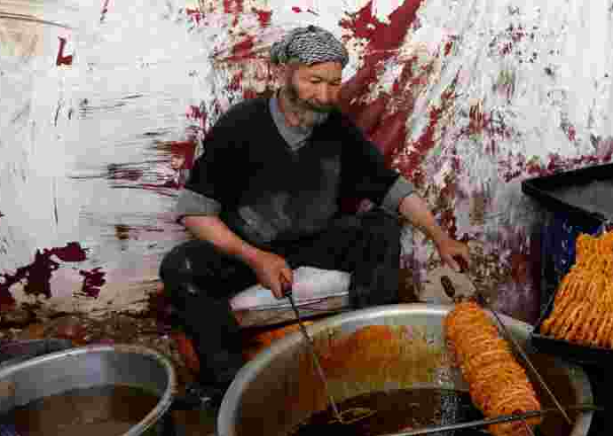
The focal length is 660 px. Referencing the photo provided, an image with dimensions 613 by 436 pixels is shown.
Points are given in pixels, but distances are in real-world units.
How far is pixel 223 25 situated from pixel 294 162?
870mm

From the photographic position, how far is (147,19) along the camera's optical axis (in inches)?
144

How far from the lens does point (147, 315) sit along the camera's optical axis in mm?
4200

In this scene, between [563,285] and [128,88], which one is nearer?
[563,285]

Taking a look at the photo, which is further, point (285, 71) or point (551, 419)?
point (285, 71)

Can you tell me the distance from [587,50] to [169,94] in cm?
266

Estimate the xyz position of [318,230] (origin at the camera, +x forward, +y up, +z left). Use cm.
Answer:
(384, -7, -7)

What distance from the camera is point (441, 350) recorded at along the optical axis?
3025 mm

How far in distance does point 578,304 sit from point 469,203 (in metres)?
1.96

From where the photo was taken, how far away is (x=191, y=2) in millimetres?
3659

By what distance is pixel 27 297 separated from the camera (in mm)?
4014

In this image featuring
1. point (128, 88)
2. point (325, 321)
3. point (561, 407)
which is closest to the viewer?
point (561, 407)

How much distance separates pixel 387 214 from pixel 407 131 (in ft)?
2.06

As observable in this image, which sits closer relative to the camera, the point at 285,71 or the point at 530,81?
the point at 285,71

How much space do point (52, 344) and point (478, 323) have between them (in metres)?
2.36

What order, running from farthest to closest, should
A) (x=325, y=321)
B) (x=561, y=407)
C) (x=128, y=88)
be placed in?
(x=128, y=88)
(x=325, y=321)
(x=561, y=407)

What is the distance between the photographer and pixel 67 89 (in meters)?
3.66

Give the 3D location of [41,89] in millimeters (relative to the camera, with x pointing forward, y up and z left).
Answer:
(3640, 696, 1424)

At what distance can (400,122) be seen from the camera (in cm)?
413

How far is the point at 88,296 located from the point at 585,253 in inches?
112

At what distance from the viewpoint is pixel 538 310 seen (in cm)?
466

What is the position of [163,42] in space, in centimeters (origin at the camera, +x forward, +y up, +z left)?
(369, 97, 79)

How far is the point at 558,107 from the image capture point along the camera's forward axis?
4.29 meters
